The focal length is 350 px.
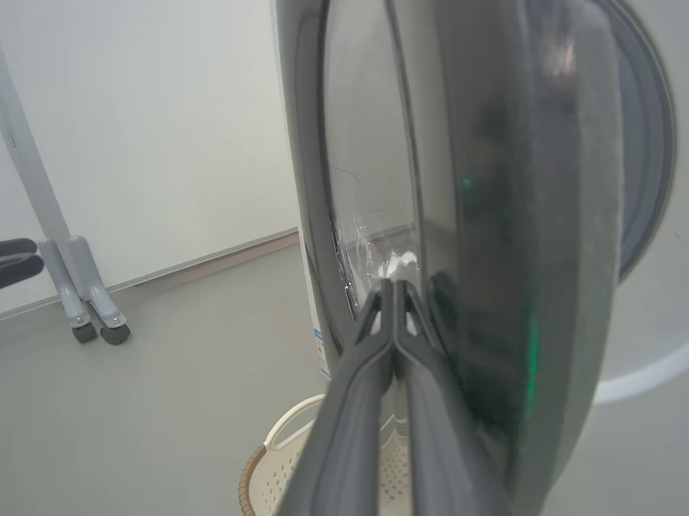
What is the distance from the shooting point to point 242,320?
1060 millimetres

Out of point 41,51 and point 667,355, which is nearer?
point 667,355

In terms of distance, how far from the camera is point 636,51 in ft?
0.708

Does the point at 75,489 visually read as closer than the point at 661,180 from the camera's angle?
No

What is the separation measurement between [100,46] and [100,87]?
0.097 m

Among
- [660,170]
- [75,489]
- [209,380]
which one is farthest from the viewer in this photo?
[209,380]

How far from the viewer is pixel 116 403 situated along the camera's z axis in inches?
32.04

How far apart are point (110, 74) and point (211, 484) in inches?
40.50

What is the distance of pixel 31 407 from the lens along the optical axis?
823 mm

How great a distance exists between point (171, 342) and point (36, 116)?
648 mm

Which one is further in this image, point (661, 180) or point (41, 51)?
point (41, 51)

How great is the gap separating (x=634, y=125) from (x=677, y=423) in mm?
237

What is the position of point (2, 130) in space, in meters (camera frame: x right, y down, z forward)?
(-0.814, -0.305, 0.908)

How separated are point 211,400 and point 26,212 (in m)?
0.697

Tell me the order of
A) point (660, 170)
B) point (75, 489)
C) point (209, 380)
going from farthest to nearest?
point (209, 380)
point (75, 489)
point (660, 170)

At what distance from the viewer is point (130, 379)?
87.8 cm

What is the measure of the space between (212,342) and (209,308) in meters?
0.202

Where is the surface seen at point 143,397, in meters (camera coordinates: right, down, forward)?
(-0.455, 0.317, 0.817)

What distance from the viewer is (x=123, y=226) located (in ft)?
3.583

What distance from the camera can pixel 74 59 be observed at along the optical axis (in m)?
0.950

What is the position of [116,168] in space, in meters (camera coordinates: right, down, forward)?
(-0.630, -0.248, 1.055)

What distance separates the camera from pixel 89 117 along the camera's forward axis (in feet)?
3.267

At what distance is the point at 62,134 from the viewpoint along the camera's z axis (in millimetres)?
973
